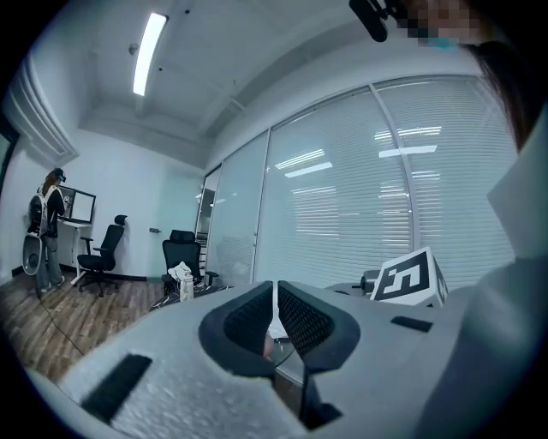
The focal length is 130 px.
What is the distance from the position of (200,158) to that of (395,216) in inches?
134.97

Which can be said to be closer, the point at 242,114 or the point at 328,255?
the point at 328,255

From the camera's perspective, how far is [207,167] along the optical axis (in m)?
2.617

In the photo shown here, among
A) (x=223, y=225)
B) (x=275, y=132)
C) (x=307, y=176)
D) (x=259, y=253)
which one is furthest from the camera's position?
(x=223, y=225)

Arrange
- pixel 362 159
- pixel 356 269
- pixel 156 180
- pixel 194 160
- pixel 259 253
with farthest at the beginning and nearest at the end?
pixel 194 160, pixel 156 180, pixel 259 253, pixel 362 159, pixel 356 269

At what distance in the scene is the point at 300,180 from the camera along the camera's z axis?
955 mm

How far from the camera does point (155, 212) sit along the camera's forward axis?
6.236ft

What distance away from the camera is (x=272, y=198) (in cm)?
110.6

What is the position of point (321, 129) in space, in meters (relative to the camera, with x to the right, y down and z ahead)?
(0.387, -0.729, 0.915)

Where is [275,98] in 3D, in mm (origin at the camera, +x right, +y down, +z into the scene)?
(9, -1741, 1480)

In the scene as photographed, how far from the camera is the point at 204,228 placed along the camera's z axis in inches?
103.02

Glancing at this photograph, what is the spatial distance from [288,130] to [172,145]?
2590mm

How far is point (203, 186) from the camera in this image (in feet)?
8.709

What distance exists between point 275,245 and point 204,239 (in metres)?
2.252

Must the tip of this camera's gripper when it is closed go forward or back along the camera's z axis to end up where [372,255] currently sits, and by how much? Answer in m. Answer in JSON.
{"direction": "forward", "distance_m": 0.464}

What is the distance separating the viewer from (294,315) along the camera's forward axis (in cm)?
7.6

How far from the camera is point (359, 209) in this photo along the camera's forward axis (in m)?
0.662

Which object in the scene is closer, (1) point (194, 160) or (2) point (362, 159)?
(2) point (362, 159)

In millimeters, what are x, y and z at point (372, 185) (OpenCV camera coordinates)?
(562, -187, 633)

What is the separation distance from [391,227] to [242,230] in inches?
47.31

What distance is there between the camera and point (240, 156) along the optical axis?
167.9cm

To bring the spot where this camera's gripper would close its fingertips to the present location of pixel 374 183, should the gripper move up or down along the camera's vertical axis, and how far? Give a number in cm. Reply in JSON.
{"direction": "up", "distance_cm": 24.9}

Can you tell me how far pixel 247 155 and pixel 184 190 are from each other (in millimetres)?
1740

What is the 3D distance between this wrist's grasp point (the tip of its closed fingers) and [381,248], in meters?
0.711

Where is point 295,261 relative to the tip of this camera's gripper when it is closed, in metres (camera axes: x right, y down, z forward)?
(0.137, 0.249, 0.744)

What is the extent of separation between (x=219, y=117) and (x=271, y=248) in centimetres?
308.4

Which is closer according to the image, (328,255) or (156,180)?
(328,255)
